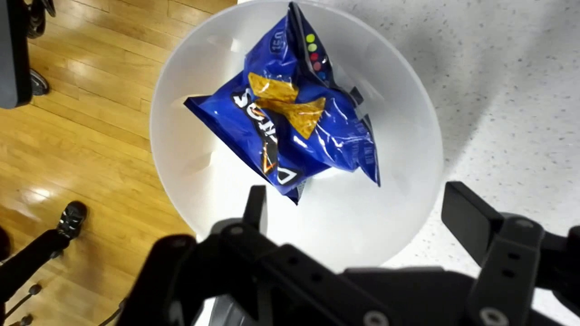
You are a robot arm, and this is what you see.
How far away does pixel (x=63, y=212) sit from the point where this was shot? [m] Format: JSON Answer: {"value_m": 1.886}
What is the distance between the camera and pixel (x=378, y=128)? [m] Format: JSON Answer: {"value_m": 0.271}
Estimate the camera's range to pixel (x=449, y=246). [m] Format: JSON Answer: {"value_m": 0.301}
